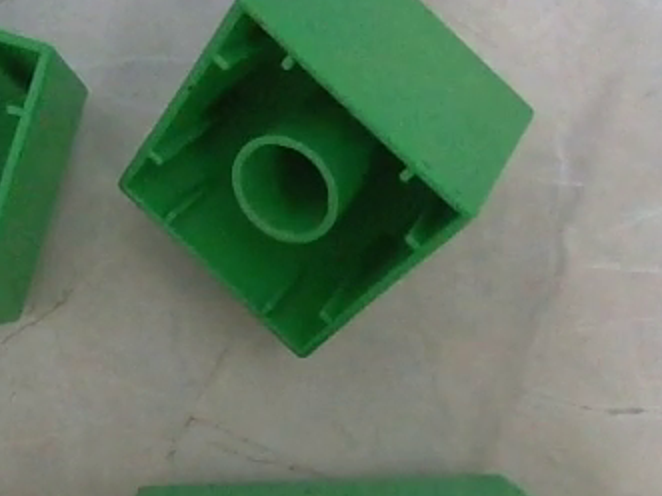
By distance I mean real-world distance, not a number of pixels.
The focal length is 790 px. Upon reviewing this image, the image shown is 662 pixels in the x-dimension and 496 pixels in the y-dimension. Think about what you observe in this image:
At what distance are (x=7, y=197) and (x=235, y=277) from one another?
0.090ft

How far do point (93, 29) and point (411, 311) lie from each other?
2.26 inches

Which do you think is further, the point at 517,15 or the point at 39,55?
the point at 517,15

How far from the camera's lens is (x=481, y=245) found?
4.28 inches

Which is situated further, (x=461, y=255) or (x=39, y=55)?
(x=461, y=255)

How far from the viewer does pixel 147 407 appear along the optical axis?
10.3cm

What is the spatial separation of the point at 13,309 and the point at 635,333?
83mm

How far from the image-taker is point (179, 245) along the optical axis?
0.104 m

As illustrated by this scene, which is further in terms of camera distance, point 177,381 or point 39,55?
point 177,381

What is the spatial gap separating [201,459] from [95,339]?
0.021 metres

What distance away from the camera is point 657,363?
11.1cm

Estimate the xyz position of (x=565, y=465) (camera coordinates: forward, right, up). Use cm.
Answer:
(10.9, 3.2, -3.0)

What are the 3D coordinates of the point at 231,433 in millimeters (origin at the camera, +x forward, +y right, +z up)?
(104, -13, -25)

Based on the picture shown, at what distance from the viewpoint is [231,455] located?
104 mm

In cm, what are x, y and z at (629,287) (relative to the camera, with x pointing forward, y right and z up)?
(11.1, 4.1, -0.5)

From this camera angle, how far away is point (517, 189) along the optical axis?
4.31 inches

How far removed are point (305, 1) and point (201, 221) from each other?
0.029 meters

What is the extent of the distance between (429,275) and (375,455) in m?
0.025

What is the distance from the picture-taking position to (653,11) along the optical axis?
0.368 feet

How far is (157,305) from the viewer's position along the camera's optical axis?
0.104 m

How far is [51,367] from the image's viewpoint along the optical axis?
10.2 cm
